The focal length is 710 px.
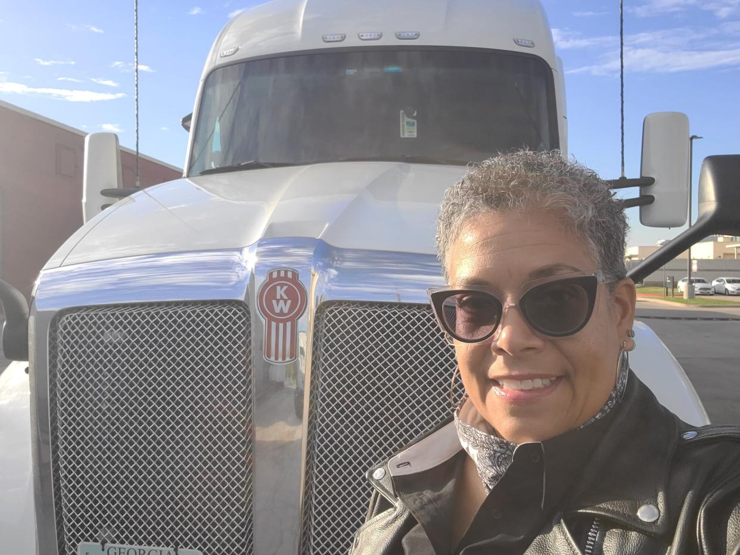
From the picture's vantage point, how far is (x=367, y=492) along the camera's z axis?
7.16 feet

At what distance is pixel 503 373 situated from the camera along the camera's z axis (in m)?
1.48

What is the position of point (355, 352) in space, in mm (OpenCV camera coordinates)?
(-43, 229, 2168)

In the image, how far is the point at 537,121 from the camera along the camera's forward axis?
3641 mm

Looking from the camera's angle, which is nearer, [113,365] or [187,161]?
[113,365]

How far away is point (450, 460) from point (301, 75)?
2.61 m

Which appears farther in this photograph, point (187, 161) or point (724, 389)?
point (724, 389)

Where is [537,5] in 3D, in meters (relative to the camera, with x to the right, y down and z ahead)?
(0.94, -1.53, 4.00)

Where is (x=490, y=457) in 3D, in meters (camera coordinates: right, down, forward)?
(0.26, 0.38, 1.52)

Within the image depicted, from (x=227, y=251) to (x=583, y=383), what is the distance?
124cm

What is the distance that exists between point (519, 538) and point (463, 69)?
2.78 metres

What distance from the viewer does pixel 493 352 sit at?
4.93ft

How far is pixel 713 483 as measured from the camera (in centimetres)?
121

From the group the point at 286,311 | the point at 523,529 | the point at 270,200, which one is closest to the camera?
the point at 523,529

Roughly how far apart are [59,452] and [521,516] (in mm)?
1643

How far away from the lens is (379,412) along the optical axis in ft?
7.14

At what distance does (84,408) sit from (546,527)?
1577 millimetres

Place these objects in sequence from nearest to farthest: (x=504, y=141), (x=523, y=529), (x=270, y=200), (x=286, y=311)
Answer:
(x=523, y=529)
(x=286, y=311)
(x=270, y=200)
(x=504, y=141)

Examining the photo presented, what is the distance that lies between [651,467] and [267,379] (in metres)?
1.15

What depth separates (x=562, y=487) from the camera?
1383mm

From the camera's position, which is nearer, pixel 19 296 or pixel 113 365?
pixel 113 365

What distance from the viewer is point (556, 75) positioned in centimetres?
385

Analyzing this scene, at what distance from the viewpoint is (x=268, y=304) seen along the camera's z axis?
211cm
